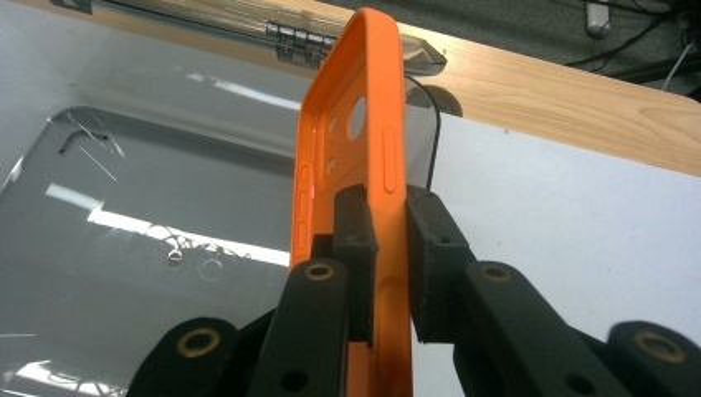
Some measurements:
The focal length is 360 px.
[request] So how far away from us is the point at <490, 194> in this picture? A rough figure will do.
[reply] 10 inches
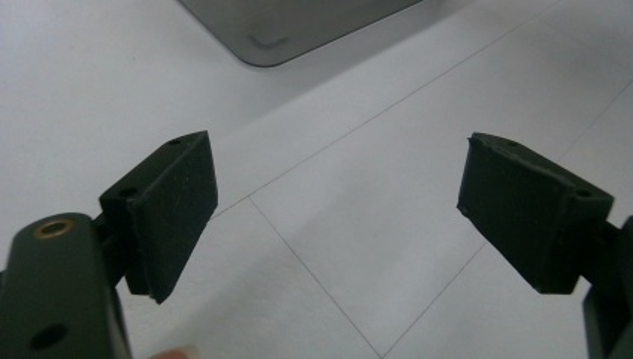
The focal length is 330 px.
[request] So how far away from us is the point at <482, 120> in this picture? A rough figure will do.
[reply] 8 inches
